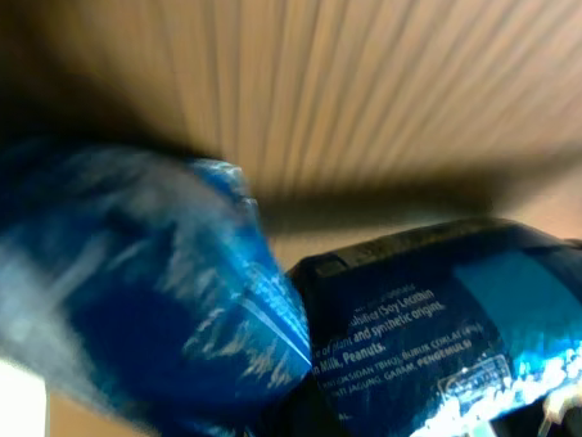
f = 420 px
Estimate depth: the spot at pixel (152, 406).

about 2.4in

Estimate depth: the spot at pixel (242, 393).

about 2.5in

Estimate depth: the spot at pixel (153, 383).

about 2.4in

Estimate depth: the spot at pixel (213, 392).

about 2.5in

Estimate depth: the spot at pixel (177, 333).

about 2.4in

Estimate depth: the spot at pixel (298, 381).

about 2.8in

